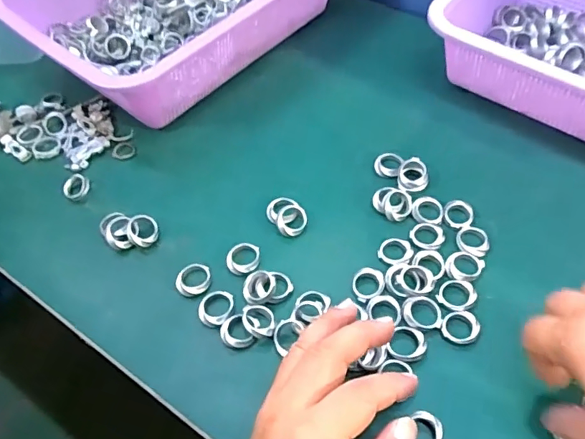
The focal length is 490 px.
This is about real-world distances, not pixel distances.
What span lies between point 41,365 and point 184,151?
804 mm

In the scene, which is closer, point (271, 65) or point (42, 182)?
point (42, 182)

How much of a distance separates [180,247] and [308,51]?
24.5 centimetres

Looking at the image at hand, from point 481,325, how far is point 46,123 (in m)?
0.40

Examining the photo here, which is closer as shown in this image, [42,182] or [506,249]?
[506,249]

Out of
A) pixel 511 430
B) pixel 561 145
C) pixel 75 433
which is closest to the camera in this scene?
pixel 511 430

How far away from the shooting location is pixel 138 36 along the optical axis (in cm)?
49.1

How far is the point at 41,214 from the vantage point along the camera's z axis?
1.311ft

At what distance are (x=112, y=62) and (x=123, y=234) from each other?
19.8cm

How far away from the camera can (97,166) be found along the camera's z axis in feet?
1.40

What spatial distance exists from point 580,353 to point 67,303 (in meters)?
0.32

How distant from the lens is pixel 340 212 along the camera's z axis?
38.4 cm

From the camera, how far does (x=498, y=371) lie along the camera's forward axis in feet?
1.01

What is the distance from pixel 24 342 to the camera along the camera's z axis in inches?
40.86

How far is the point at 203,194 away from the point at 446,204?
195 millimetres

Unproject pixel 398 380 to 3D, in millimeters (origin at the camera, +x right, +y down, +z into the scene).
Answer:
(55, 84, 257)

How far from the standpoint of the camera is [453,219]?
1.222 ft

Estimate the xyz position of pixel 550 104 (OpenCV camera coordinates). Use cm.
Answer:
(21.4, -9.5, 40.9)

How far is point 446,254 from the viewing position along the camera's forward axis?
352 millimetres

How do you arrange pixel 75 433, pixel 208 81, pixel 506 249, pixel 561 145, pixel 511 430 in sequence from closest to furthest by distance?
pixel 511 430, pixel 506 249, pixel 561 145, pixel 208 81, pixel 75 433

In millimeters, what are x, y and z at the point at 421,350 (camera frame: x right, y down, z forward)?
(82, 83, 313)

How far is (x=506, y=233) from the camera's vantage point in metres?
0.36

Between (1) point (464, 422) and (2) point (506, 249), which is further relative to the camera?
(2) point (506, 249)
